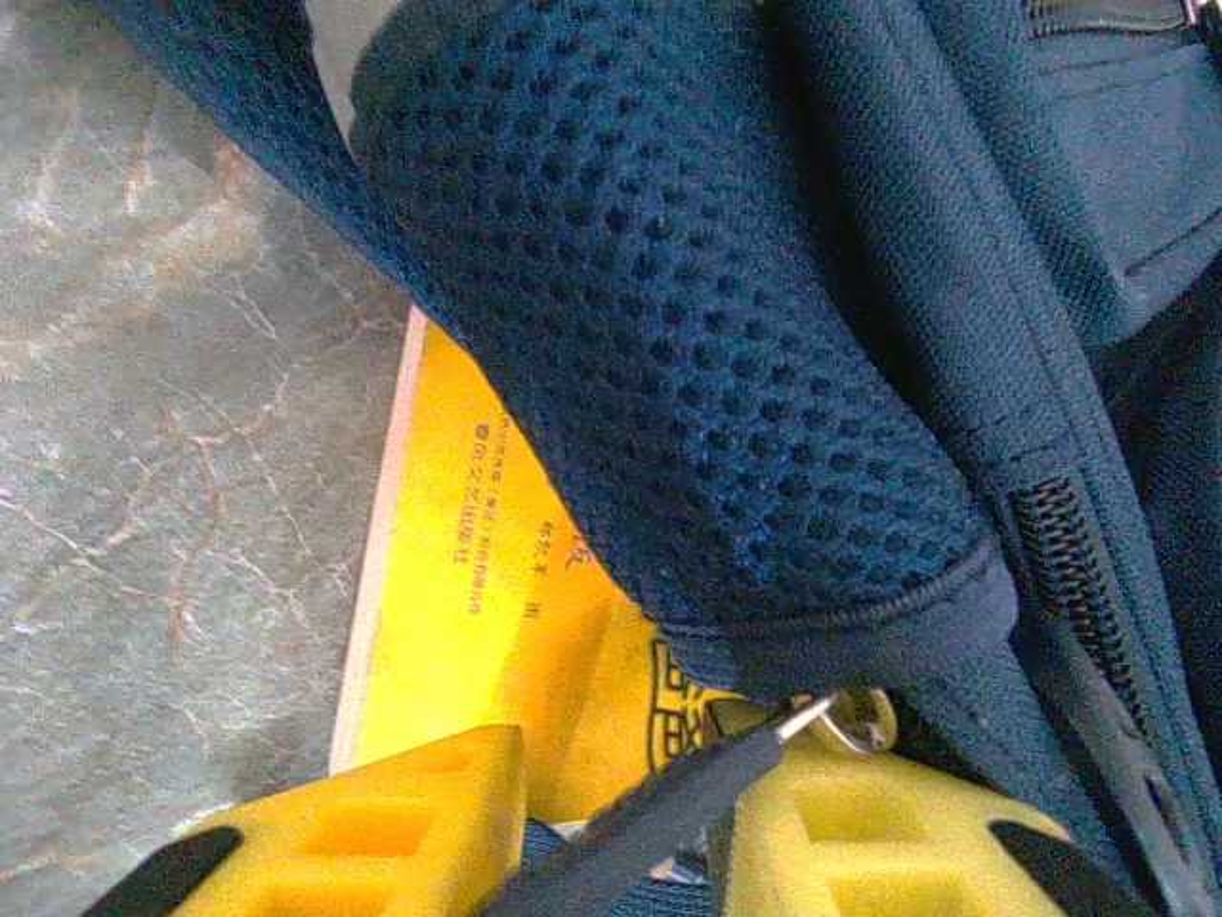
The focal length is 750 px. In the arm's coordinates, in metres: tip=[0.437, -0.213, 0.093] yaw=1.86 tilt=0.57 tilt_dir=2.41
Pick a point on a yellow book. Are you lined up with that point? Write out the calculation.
Yellow book: pixel (480, 554)
Spot straight below the gripper: (469, 602)
Offset right in the image ~ 0.002 m
Offset up in the image ~ 0.009 m
Image right, in the arm's axes = (cos(yaw), sin(yaw)) = (cos(1.86), sin(1.86)) = (-0.285, 0.958)
Image up, in the arm's axes = (-sin(yaw), cos(yaw)) = (-0.958, -0.285)
Move = offset right * image right + offset up * image up = 0.002 * (-0.285, 0.958) + 0.009 * (-0.958, -0.285) = (-0.009, -0.001) m
Goal = tip + move = (0.437, -0.213) + (-0.009, -0.001) = (0.428, -0.214) m
Length of the move = sqrt((-0.009)**2 + (-0.001)**2) = 0.009 m
Lined up (within 0.02 m)? 0.009 < 0.02, so yes
